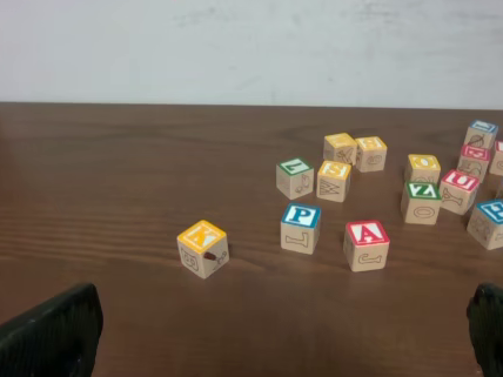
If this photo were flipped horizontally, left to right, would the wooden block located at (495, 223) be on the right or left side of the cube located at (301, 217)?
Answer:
Left.
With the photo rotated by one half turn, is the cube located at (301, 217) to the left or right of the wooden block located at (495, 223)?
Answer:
Right.
